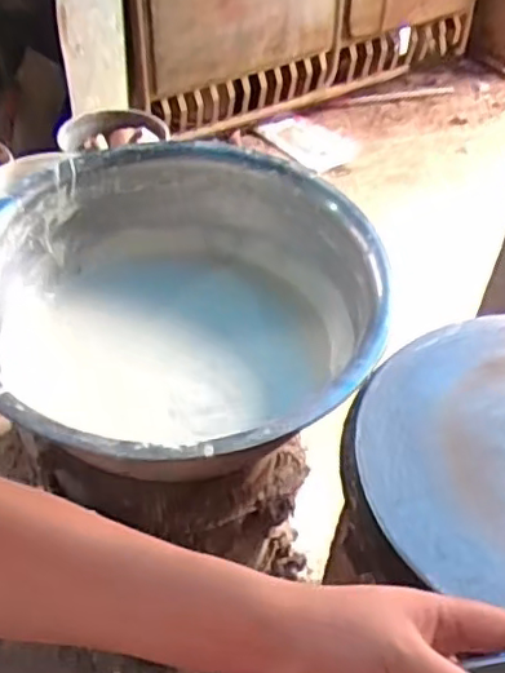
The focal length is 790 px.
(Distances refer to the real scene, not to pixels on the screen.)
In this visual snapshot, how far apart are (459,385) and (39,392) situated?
0.569 m

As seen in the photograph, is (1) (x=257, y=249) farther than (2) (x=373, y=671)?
Yes

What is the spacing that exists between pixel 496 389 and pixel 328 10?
86.93 inches

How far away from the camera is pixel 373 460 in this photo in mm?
695

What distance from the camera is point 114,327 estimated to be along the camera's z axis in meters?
1.210

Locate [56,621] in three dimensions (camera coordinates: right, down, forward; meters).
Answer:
(-0.100, 0.145, 0.390)

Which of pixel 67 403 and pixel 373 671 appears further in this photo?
pixel 67 403

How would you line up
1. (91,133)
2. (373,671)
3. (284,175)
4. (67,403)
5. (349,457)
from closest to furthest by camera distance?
(373,671)
(349,457)
(67,403)
(284,175)
(91,133)

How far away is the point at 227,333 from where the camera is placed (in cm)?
119.9

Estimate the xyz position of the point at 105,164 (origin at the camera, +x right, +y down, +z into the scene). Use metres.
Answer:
(-0.227, -0.263, 1.229)

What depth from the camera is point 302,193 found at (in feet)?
4.023

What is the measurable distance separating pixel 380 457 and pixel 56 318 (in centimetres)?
65.0

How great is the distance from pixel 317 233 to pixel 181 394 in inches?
12.54

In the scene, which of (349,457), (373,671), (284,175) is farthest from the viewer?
(284,175)

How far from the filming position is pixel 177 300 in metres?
1.254

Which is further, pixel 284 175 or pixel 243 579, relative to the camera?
pixel 284 175

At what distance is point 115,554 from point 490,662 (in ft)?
0.612

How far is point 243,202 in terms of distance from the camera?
4.167 ft

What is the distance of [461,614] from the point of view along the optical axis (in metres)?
0.374

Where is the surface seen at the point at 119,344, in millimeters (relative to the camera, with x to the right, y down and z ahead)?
(-197, 12, 1169)

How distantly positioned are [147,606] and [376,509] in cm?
30.8

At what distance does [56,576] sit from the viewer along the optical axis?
1.254 ft

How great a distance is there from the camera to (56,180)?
123.0 centimetres
